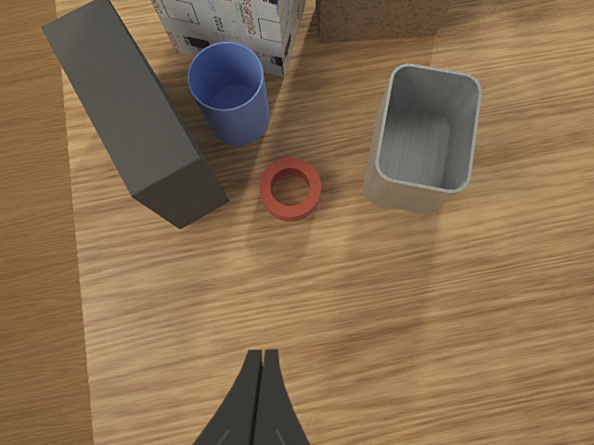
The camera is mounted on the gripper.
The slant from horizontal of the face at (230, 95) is 0°.
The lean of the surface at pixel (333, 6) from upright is 0°.
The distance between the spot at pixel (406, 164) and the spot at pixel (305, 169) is 0.088 m.
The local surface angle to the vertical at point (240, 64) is 0°.
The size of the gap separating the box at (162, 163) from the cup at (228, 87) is 0.016 m.
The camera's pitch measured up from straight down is 12°.
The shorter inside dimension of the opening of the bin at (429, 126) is 0.062 m.
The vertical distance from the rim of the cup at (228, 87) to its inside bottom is 0.059 m.
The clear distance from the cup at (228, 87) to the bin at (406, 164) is 0.090 m.
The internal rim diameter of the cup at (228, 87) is 0.053 m.
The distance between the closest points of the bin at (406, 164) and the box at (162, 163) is 0.113 m.
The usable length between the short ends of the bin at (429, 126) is 0.088 m.
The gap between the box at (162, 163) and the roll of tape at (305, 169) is 0.027 m.
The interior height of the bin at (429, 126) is 0.064 m.
